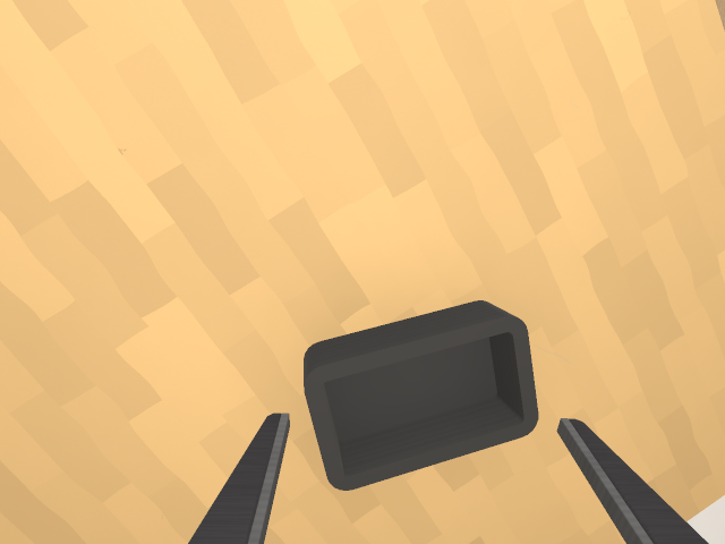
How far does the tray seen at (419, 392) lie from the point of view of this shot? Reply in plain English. The distance from the camera to the tray seen at (419, 392) is 0.172m.
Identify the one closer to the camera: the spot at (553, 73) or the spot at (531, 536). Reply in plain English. Of the spot at (553, 73) and the spot at (531, 536), the camera is closer to the spot at (553, 73).
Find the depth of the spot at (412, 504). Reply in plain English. Looking through the camera, the spot at (412, 504) is about 0.186m away.
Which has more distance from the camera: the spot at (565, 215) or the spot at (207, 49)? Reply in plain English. Between the spot at (207, 49) and the spot at (565, 215), the more distant from the lens is the spot at (565, 215).
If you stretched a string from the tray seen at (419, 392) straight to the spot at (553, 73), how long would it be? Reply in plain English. The actual distance between the tray seen at (419, 392) and the spot at (553, 73) is close to 0.149m.
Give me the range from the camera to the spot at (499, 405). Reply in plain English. The distance from the camera to the spot at (499, 405) is 0.172m.
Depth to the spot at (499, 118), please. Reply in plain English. The depth of the spot at (499, 118) is 0.159m.
